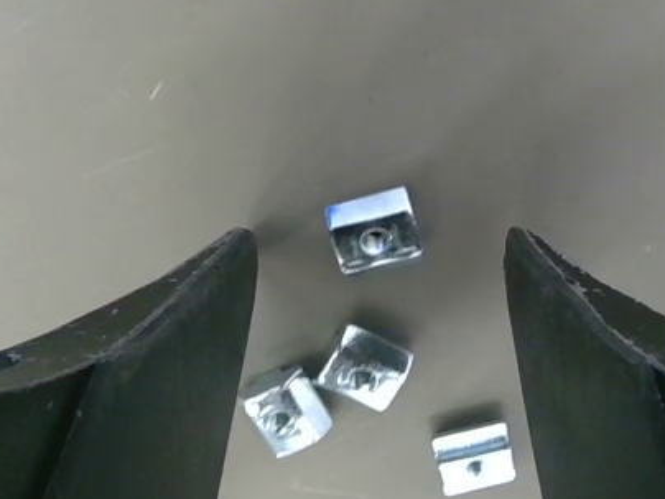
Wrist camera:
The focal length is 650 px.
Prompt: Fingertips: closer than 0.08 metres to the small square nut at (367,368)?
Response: Yes.

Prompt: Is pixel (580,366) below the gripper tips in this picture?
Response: Yes.

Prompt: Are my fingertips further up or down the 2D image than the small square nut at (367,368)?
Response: Up.

